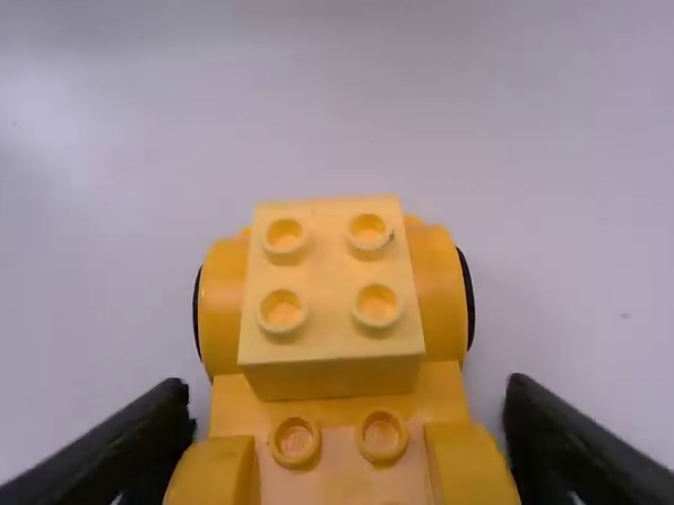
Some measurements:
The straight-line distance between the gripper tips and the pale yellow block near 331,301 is 3.0 cm.
